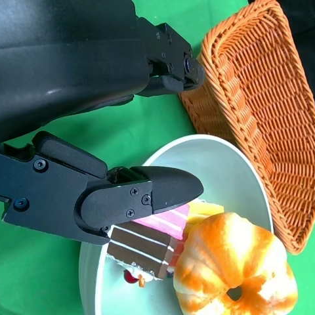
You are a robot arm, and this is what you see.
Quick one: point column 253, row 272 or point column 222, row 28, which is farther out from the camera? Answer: Point column 222, row 28.
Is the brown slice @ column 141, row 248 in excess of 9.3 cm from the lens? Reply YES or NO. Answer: YES.
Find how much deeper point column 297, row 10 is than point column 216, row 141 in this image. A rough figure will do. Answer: 47 cm.
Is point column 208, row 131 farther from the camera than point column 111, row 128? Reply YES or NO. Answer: YES.
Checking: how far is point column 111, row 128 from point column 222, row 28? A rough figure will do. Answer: 15 cm.
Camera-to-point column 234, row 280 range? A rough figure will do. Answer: 18 cm.
